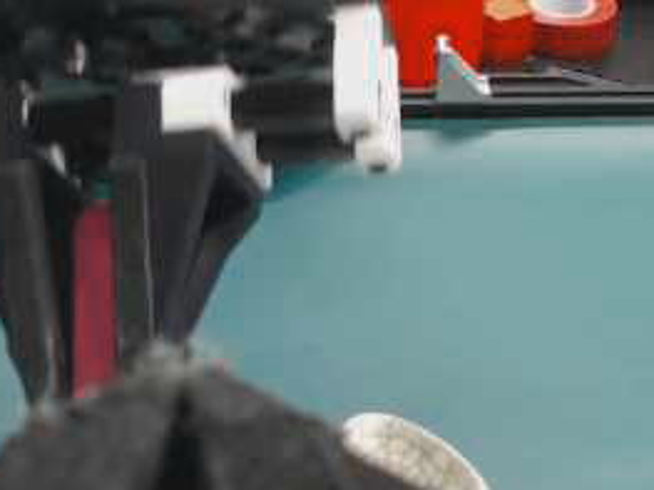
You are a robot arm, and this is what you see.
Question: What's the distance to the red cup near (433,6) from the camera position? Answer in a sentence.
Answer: That's 858 mm.

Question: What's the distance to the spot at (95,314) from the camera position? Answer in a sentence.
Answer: That's 301 mm.

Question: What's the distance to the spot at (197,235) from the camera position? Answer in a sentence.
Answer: That's 312 mm.

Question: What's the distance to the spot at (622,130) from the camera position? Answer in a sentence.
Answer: That's 821 mm.

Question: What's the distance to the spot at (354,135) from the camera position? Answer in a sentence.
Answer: That's 330 mm.

